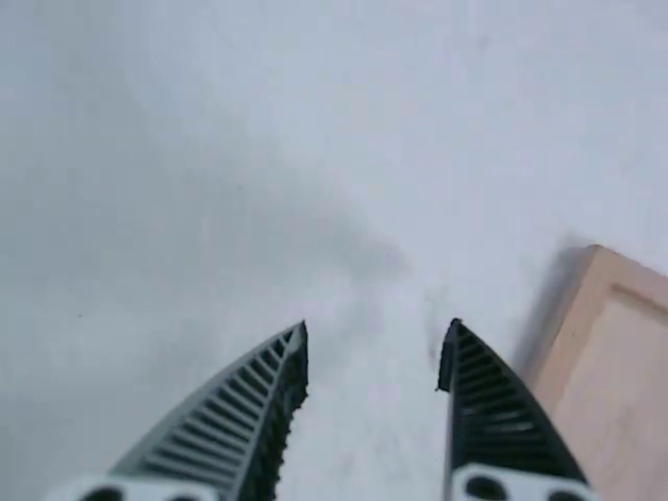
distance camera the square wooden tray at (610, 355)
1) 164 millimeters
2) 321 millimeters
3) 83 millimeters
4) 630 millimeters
1
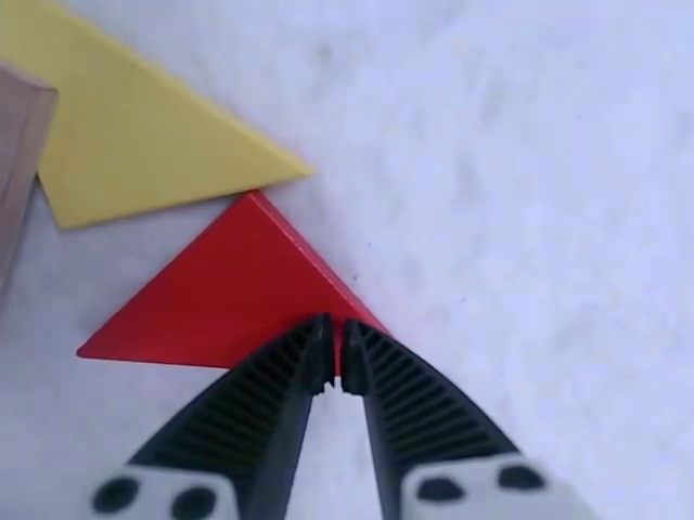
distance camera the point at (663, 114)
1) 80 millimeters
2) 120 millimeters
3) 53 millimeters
2
